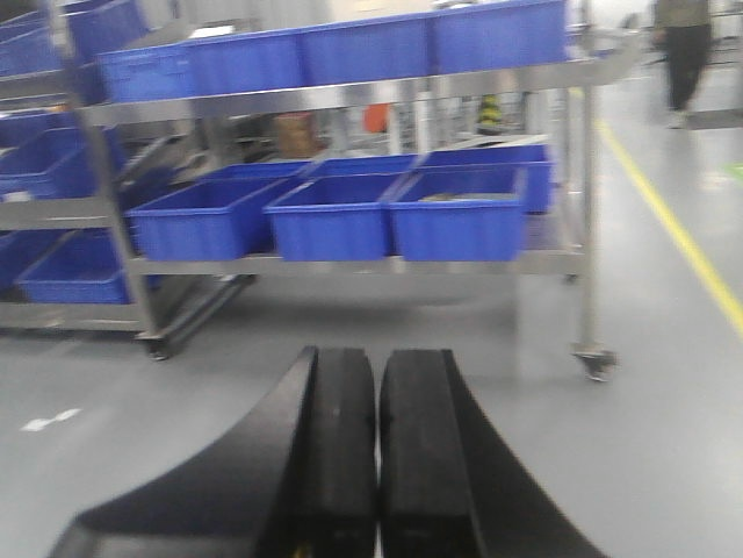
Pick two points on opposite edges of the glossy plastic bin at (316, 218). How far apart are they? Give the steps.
Physical size ≈ 34.3 cm
Opposite edges: (272, 220), (387, 217)
Size in the image = √((387 - 272)² + (220 - 217)²) = 115 px
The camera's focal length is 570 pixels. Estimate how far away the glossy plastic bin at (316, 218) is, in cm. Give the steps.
Distance from the camera = focal length · physical size / size in the image = 570 · 34.3 / 115 = 170.0 cm
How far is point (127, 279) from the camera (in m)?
2.130
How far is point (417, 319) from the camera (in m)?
2.166
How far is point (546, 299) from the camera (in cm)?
216.4
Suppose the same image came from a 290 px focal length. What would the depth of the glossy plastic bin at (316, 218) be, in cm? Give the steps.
Distance from the camera = focal length · physical size / size in the image = 290 · 34.3 / 115 = 86.5 cm
